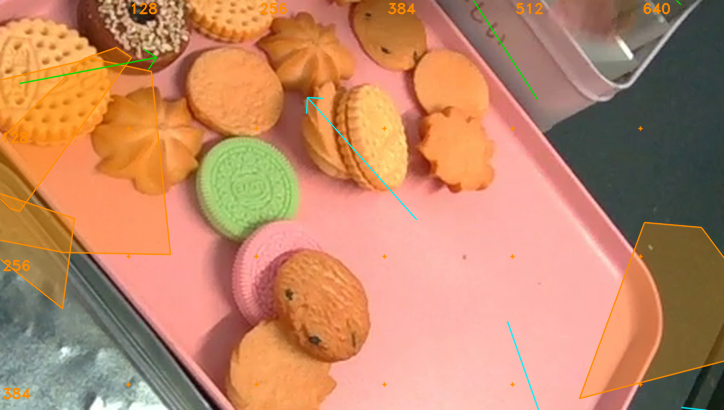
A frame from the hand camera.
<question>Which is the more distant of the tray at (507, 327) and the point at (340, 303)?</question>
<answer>tray at (507, 327)</answer>
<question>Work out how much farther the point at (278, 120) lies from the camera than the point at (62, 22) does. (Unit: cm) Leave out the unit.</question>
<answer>4.3</answer>
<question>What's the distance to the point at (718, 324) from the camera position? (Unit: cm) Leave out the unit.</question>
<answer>42.7</answer>
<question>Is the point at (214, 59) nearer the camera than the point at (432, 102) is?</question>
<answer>yes</answer>
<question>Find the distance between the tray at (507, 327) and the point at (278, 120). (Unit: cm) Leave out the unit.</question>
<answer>14.3</answer>
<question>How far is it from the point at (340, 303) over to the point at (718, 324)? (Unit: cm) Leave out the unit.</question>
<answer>26.3</answer>
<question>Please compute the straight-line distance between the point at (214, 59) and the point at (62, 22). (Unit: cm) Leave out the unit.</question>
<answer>6.1</answer>
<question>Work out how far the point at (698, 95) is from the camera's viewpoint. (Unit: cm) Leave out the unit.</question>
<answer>49.3</answer>
